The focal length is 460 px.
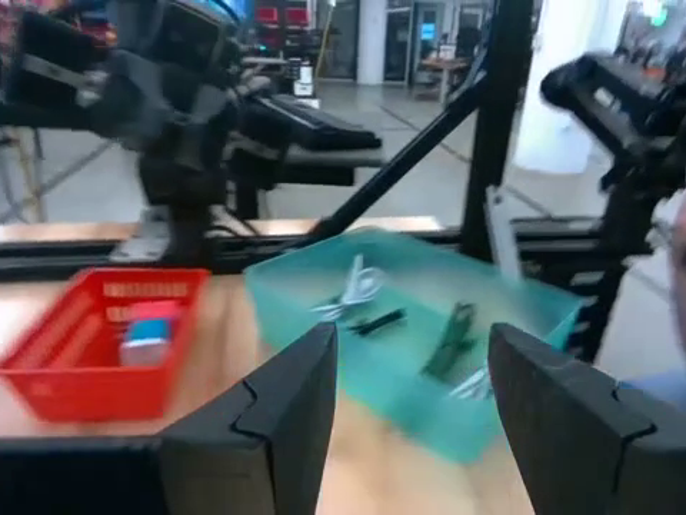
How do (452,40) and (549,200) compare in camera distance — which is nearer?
(549,200)

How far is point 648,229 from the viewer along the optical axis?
616 mm

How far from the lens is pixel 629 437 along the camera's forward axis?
56 mm

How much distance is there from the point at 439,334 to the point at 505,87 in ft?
0.930

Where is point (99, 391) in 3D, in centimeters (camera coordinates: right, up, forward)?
(-16.7, -9.2, 32.7)

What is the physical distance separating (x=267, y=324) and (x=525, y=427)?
14.33 inches

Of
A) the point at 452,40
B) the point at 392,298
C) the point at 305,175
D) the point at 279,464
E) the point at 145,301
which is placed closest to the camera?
the point at 279,464

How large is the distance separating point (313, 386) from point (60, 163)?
397.9 centimetres

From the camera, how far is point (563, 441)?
7.1 centimetres

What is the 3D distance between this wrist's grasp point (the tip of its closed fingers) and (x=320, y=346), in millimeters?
29

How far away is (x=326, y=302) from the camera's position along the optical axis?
49.8 cm

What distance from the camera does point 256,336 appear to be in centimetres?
44.6

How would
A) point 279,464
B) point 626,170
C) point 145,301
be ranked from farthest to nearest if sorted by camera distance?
point 626,170
point 145,301
point 279,464

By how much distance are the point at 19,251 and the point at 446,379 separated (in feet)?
1.675

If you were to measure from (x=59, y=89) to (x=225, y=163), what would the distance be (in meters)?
0.116

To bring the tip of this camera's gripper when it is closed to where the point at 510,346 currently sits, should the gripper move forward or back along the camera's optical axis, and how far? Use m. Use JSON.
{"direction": "back", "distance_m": 0.019}

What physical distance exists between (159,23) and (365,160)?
1.786 feet

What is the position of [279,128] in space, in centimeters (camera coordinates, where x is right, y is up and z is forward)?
(-5.1, 10.4, 37.7)

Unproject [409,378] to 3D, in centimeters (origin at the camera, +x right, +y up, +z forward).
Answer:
(4.7, -8.4, 32.0)

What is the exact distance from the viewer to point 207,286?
20.86 inches

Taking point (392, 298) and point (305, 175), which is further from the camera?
point (305, 175)

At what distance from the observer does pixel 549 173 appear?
3.712m

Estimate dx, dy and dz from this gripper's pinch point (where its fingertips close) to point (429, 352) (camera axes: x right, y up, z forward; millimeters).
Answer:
(64, -69, 321)

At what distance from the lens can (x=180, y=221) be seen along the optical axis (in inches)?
21.23

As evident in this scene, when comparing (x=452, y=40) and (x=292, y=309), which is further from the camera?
(x=452, y=40)

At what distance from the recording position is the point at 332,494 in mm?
293

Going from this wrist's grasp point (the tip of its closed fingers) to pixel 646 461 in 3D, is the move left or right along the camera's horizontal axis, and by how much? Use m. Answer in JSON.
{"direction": "right", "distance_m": 0.019}
